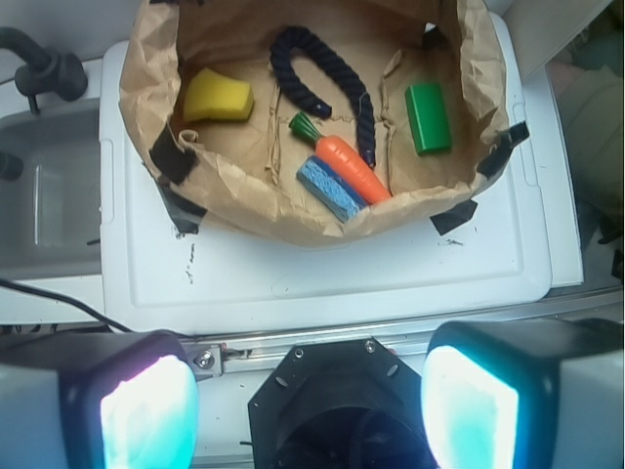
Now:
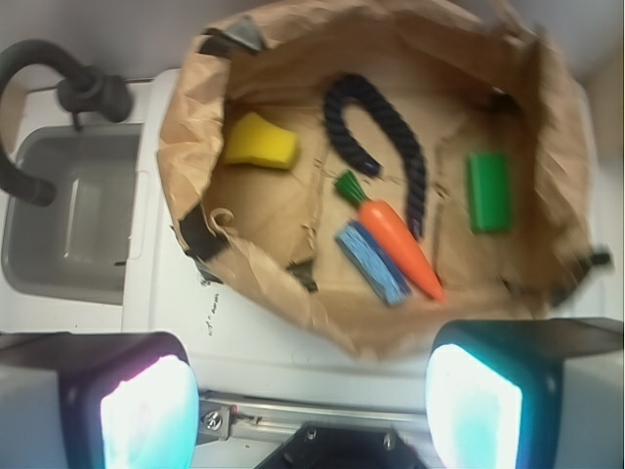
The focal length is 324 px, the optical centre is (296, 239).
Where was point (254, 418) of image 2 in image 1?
[244, 352]
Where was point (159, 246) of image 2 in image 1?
[131, 208]
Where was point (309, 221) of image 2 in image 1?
[270, 162]
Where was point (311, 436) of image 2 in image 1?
[298, 355]
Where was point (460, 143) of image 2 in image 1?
[399, 79]
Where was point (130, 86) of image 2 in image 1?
[83, 64]
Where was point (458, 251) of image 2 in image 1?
[408, 174]
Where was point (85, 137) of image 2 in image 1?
[44, 118]
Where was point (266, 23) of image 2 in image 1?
out of view
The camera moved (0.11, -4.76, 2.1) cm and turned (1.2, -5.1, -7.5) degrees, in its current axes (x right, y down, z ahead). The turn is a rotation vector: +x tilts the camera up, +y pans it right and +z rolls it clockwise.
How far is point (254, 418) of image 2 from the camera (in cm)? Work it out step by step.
In image 1: (244, 352)
Lens distortion: small
Without the rotation = (244, 352) rotated by (-1.2, 5.1, 7.5) degrees = (258, 352)
Parallax in y = 352 - 418 = -66 px
Pixels from centre = 352 - 239 = 113 px
Depth = (focal length * move down - pixels from centre * move ahead) / parallax = (324 * (-4.76) - 113 * 2.1) / (-66) = (-1542.24 - 237.3) / (-66) = -1779.54 / (-66) = 27.0 cm
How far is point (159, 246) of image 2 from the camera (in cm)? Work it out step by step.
In image 1: (131, 208)
Lens distortion: small
Without the rotation = (131, 208) rotated by (-1.2, 5.1, 7.5) degrees = (171, 197)
Parallax in y = 197 - 246 = -49 px
Pixels from centre = 197 - 239 = -42 px
Depth = (focal length * move down - pixels from centre * move ahead) / parallax = (324 * (-4.76) - (-42) * 2.1) / (-49) = (-1542.24 - (-88.2)) / (-49) = -1454.04 / (-49) = 29.7 cm
